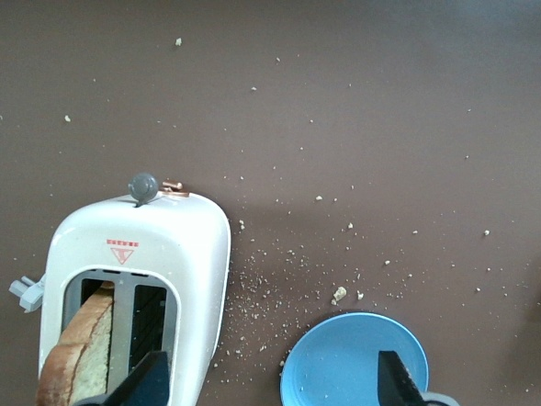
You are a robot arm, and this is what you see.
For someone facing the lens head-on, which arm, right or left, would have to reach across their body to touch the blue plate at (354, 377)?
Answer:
Right.
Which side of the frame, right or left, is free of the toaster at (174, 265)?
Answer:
Right.
